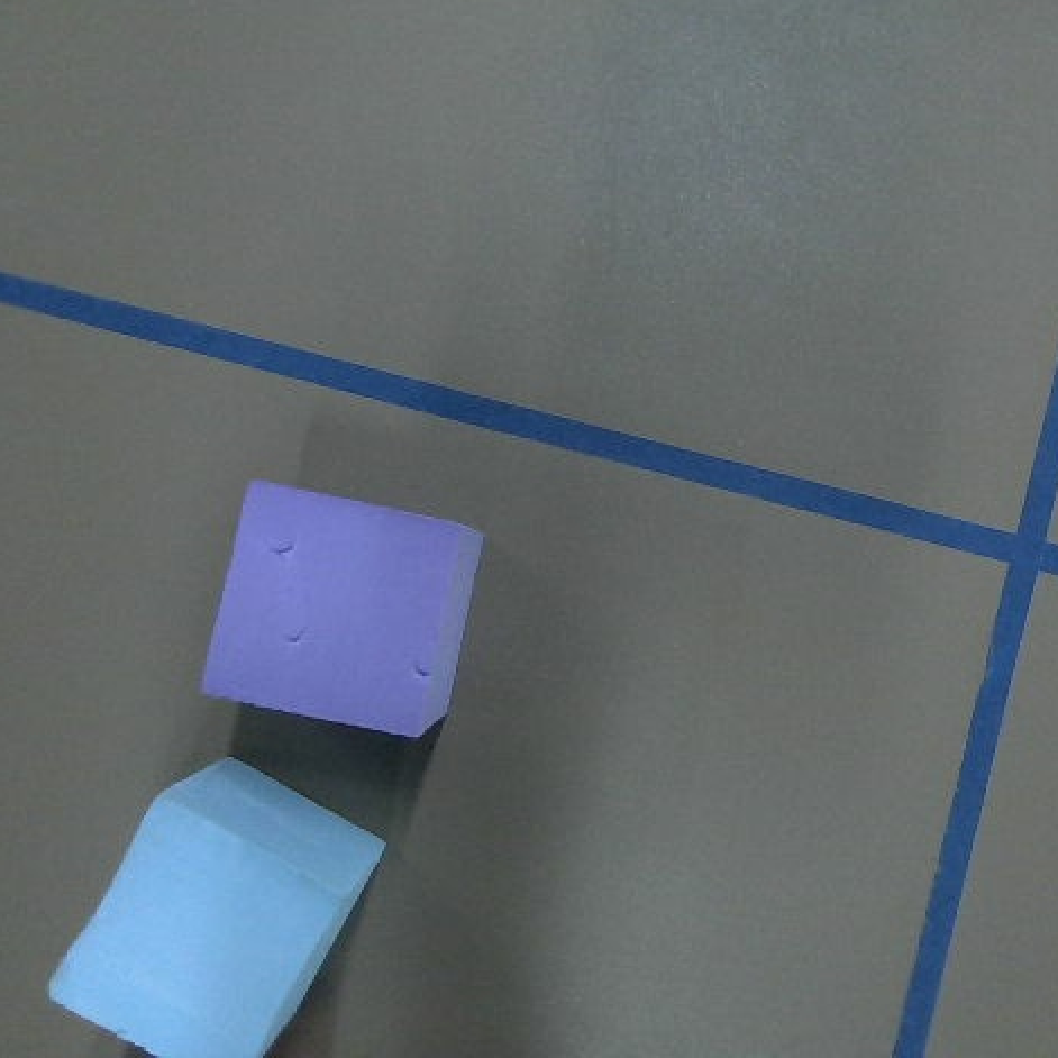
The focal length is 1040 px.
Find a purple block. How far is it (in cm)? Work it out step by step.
Pixel: (340, 636)
Edges: (319, 720), (365, 505)
Apparent span = √((365 − 319)² + (720 − 505)²) = 220 px
Actual span ≈ 6.0 cm
Distance = focal length × actual span / apparent span = 1040 × 6.0 / 220 = 28.4 cm
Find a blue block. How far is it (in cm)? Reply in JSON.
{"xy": [223, 933], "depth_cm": 27.4}
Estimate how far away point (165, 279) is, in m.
0.35
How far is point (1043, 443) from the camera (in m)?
0.35
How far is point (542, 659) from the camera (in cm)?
34.5
